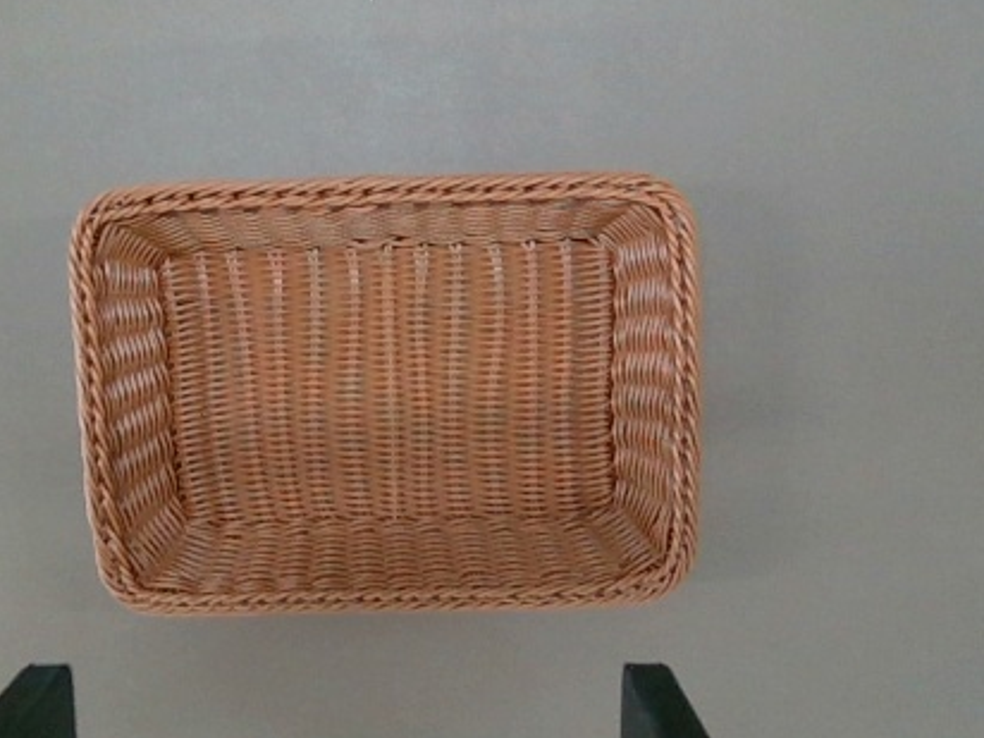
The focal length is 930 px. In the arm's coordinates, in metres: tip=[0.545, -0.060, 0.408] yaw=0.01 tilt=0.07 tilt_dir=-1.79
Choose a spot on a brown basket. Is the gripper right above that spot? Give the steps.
Brown basket: pixel (383, 397)
Spot straight below the gripper: (402, 335)
Error right in the image ~ -0.012 m
Error up in the image ~ -0.039 m
Image right, in the arm's axes = (cos(yaw), sin(yaw)) = (cos(0.01), sin(0.01)) = (1.000, 0.010)
Image up, in the arm's axes = (-sin(yaw), cos(yaw)) = (-0.010, 1.000)
Move = error right * image right + error up * image up = -0.012 * (1.000, 0.010) + (-0.039) * (-0.010, 1.000) = (-0.012, -0.039) m
Target = tip + move = (0.545, -0.060) + (-0.012, -0.039) = (0.533, -0.099) m
Distance to move = sqrt((-0.012)**2 + (-0.039)**2) = 0.041 m
Lined up (within 0.02 m)? 0.041 >= 0.02, so no
